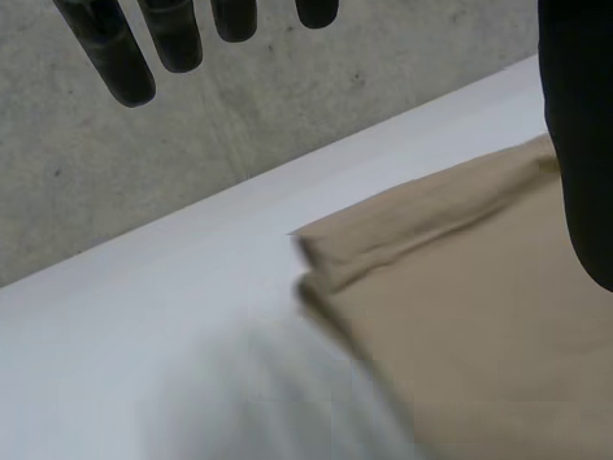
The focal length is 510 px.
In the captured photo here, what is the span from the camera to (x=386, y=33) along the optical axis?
75.2 cm

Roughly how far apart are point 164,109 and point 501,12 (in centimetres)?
57.7

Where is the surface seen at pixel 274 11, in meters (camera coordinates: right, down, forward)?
(-0.043, -0.295, 0.681)

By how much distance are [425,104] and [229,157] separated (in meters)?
0.320

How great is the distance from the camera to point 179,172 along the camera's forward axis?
2.225 ft

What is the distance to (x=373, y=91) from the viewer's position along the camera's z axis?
76.4cm

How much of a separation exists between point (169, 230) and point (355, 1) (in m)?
0.416

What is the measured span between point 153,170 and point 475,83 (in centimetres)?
51.9

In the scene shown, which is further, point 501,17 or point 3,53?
point 501,17

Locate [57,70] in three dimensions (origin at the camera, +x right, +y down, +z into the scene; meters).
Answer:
(-0.288, -0.185, 0.599)

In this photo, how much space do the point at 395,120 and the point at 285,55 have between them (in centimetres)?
18.8

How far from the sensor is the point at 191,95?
0.663 meters

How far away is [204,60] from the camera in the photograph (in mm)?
658

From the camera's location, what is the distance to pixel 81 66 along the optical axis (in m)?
0.607

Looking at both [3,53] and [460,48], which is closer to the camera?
[3,53]

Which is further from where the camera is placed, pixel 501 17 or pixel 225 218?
pixel 501 17

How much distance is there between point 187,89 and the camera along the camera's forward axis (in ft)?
2.164

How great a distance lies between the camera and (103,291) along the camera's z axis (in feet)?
1.714

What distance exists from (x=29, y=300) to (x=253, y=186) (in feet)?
0.949

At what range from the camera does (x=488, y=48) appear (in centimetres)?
83.2

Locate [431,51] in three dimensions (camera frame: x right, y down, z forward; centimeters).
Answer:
(19.8, -28.3, 79.0)
